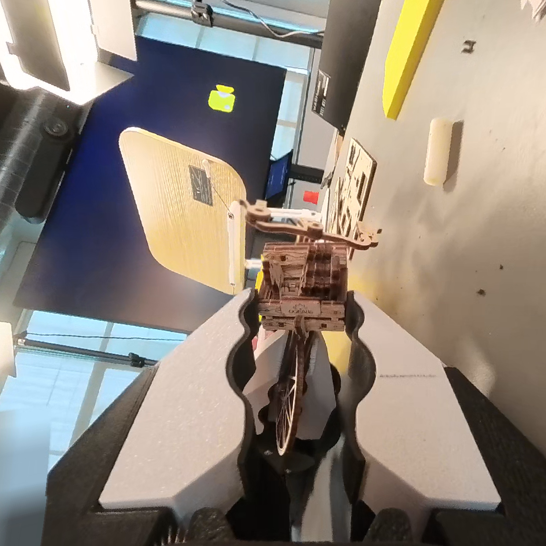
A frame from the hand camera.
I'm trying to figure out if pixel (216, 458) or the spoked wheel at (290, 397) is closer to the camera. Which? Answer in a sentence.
Between pixel (216, 458) and the spoked wheel at (290, 397), the lens is nearest to pixel (216, 458).
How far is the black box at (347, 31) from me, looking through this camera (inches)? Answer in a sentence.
The range from the camera to the black box at (347, 31) is 23.0 in.
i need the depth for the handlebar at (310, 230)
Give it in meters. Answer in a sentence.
The depth of the handlebar at (310, 230) is 0.153 m.
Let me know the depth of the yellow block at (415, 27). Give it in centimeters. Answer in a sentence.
In this image, the depth of the yellow block at (415, 27) is roughly 23.4 cm.
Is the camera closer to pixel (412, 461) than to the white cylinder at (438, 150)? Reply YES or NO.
YES
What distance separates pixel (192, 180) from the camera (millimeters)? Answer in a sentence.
Pixel (192, 180) appears at a camera distance of 656 mm.
